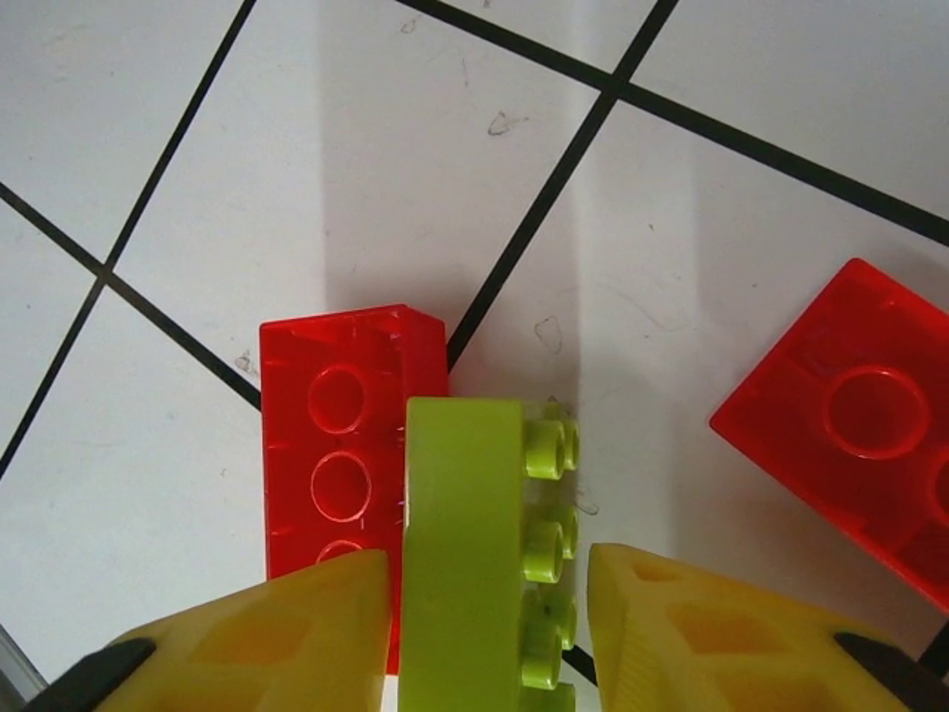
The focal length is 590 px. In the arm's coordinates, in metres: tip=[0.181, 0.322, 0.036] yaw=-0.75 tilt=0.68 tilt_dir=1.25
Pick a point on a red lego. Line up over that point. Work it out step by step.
Red lego: at (841, 414)
Going straight down, the gripper lands at: (487, 578)
Gap right in the image: about 0.053 m
Gap up in the image: about 0.024 m
Image right, in the arm's axes = (cos(yaw), sin(yaw)) = (cos(-0.75), sin(-0.75)) = (0.732, -0.682)
Image up, in the arm's axes = (-sin(yaw), cos(yaw)) = (0.682, 0.732)
Move = gap right * image right + gap up * image up = 0.053 * (0.732, -0.682) + 0.024 * (0.682, 0.732) = (0.055, -0.019) m
Target = tip + move = (0.181, 0.322) + (0.055, -0.019) = (0.236, 0.303) m
Distance to move = sqrt(0.055^2 + (-0.019)^2) = 0.058 m
Lined up before the move (within 0.02 m)? 0.058 >= 0.02, so no
